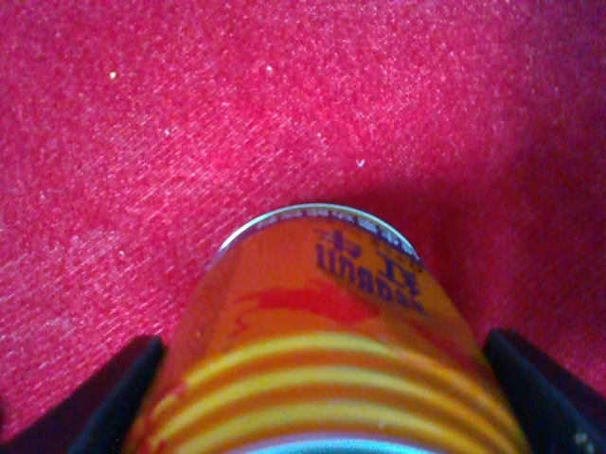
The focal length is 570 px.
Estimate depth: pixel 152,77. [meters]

0.14 meters.

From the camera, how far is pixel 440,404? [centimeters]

About 7 centimeters from the camera.

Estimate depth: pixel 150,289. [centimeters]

15 centimeters from the camera.

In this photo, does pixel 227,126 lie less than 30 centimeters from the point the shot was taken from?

Yes

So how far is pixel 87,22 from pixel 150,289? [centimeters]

Best guess: 7 centimeters.

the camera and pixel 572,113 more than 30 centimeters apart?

No

